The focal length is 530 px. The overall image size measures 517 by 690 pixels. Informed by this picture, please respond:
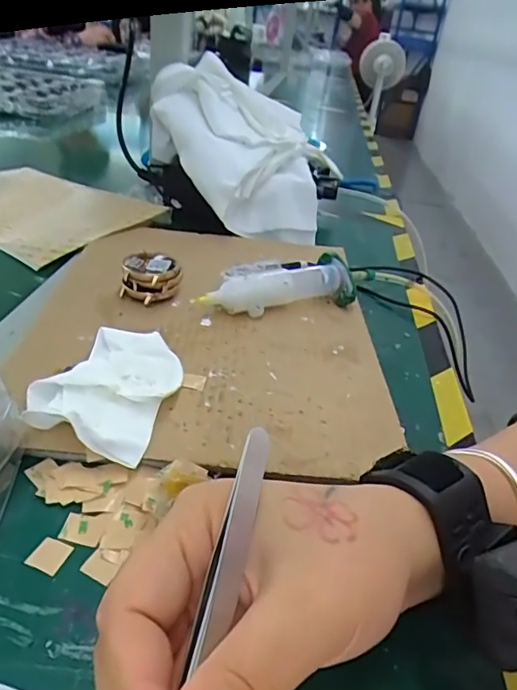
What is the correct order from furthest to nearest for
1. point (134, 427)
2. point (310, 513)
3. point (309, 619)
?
point (134, 427) → point (310, 513) → point (309, 619)

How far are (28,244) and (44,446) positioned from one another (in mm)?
298

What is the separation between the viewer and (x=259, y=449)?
17.9 centimetres

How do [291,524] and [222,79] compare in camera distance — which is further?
[222,79]

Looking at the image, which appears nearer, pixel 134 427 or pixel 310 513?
pixel 310 513

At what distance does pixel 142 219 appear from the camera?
56.5 cm

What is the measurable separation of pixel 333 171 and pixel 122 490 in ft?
1.773

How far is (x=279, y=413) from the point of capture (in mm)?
328

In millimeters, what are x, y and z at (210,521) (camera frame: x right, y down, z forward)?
(-15, 54, 164)

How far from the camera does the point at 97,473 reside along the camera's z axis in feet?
0.916

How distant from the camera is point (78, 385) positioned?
308mm

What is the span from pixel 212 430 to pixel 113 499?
0.068 m

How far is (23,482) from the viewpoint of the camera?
27.1 centimetres

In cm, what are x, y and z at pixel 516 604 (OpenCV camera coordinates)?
(7.9, 7.9, 16.2)

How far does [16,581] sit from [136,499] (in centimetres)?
6.3

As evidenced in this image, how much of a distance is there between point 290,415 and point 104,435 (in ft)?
0.365

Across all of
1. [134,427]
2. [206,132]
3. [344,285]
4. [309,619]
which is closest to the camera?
[309,619]

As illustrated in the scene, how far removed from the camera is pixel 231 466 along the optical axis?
0.289 m

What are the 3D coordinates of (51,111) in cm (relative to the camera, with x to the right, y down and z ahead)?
(-40.9, -46.3, 105.6)

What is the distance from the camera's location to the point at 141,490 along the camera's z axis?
0.898ft

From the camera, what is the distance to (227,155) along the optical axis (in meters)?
0.566

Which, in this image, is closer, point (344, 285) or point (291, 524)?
point (291, 524)
